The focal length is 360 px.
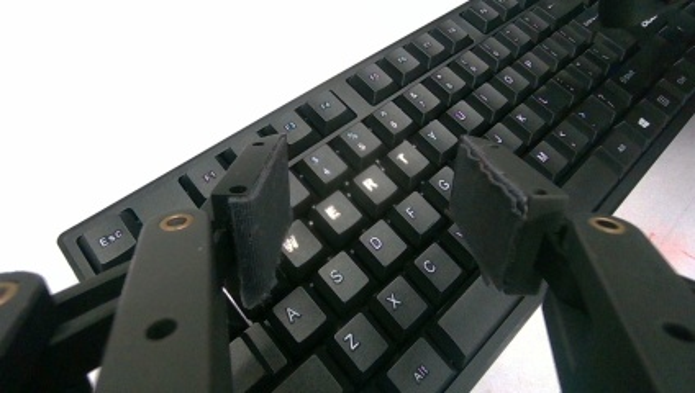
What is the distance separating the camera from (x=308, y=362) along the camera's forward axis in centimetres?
10.8

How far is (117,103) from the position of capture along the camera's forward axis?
16.6 centimetres

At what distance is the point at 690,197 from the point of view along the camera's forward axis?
7.06 inches

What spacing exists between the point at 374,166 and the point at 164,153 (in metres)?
0.093

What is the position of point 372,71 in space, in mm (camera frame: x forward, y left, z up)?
(165, -12, 58)

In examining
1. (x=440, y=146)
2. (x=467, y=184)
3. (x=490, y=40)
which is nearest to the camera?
(x=467, y=184)

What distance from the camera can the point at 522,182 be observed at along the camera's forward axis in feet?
0.268

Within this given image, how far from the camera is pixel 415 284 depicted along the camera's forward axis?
127 millimetres

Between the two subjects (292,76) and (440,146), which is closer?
(440,146)

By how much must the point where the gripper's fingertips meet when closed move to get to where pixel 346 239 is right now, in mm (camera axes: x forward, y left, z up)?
(22, 5, -20)

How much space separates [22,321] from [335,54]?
0.595 ft

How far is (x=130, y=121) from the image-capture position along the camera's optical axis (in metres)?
0.163

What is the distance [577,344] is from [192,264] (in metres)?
0.073

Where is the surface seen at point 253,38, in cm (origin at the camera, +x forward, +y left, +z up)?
(19.8, 5.3, 8.8)

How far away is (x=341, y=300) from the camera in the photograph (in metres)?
0.117

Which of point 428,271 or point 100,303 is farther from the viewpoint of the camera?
point 428,271

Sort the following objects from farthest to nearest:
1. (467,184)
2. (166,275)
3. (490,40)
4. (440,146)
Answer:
1. (490,40)
2. (440,146)
3. (467,184)
4. (166,275)

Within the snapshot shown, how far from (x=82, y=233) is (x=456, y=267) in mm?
130

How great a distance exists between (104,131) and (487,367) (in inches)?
7.22

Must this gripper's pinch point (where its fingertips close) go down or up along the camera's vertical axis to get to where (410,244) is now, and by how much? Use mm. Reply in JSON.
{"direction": "down", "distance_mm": 22}

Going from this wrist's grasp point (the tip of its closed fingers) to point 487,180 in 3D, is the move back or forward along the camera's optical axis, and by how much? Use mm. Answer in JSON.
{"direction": "back", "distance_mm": 17}

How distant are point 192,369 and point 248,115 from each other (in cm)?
14.2

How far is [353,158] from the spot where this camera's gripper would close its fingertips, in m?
0.038

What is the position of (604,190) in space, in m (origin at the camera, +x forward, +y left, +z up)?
(0.153, -0.111, 0.003)

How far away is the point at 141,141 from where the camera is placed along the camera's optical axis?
0.520 ft

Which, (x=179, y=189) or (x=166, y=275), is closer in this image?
(x=166, y=275)

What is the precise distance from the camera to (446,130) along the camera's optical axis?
0.506ft
